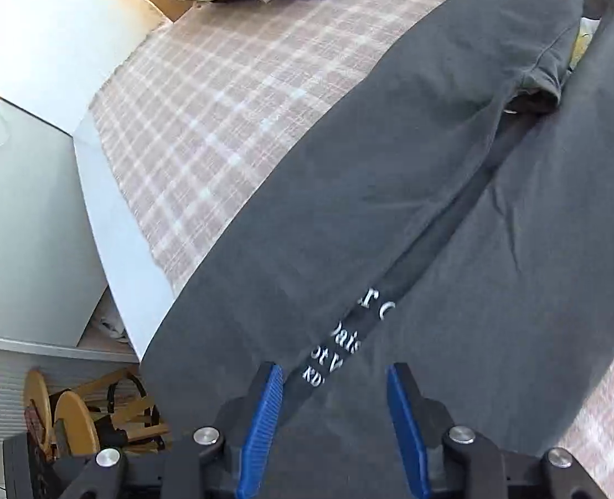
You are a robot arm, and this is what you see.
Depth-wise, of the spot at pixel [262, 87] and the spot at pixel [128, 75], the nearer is the spot at pixel [262, 87].
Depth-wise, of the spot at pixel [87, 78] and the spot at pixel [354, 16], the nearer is the spot at pixel [354, 16].
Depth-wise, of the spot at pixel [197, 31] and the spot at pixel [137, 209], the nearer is the spot at pixel [137, 209].
